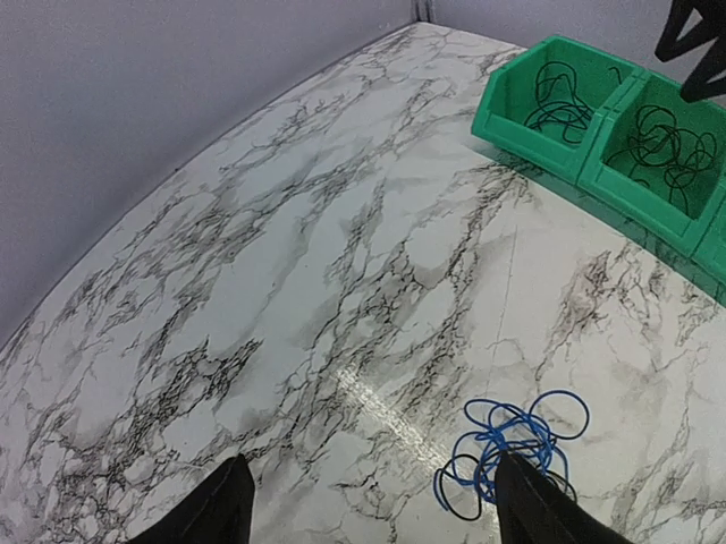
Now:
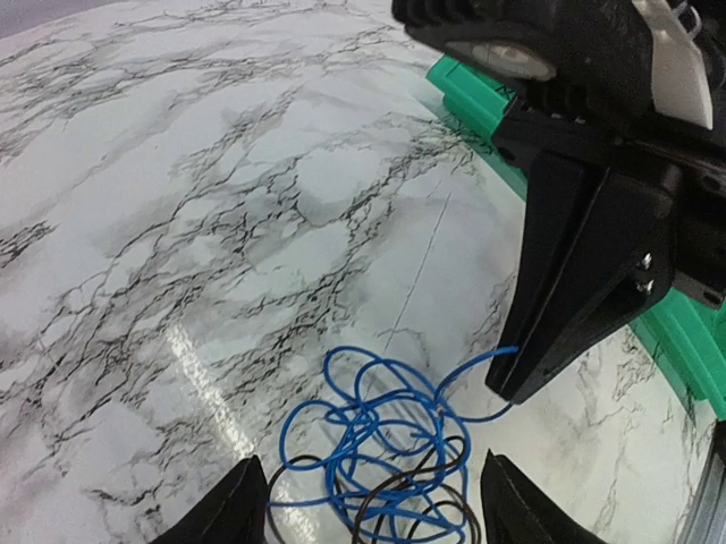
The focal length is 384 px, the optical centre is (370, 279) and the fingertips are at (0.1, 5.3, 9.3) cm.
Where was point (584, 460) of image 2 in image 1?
[655, 399]
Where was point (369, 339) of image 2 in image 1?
[482, 353]
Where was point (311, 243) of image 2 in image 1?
[430, 301]
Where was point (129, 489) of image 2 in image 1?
[358, 477]
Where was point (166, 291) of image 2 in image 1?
[351, 360]
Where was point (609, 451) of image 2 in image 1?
[678, 387]
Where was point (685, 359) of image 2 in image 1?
out of view
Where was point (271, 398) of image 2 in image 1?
[430, 404]
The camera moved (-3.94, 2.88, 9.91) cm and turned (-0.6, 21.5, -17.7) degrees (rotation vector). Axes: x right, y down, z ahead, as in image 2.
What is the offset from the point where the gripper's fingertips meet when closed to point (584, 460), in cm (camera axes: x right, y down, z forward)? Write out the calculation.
In image 1: (655, 399)
Lens distortion: too large to triangulate
Estimated depth ≈ 17.4 cm
Right of the camera ≈ 11.9 cm
Down from the camera ≈ 10.0 cm
Offset = (right, down, depth) - fingertips = (11.9, 10.0, 17.4) - (0.1, 5.3, 9.3) = (11.8, 4.7, 8.1) cm
Is that point where the fingertips would close? no
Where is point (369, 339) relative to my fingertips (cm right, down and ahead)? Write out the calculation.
In image 1: (482, 353)
Lens distortion: too large to triangulate
Estimated depth ≈ 17.7 cm
Right of the camera = (x - centre x) · depth / focal length = (369 - 370) · 17.7 / 384 = 0.0 cm
Down from the camera = (y - centre y) · depth / focal length = (339 - 279) · 17.7 / 384 = 2.8 cm
Offset = (right, down, depth) - fingertips = (0.0, 2.8, 17.7) - (0.1, 5.3, 9.3) = (-0.1, -2.5, 8.4) cm
Is that point where the fingertips would close? no
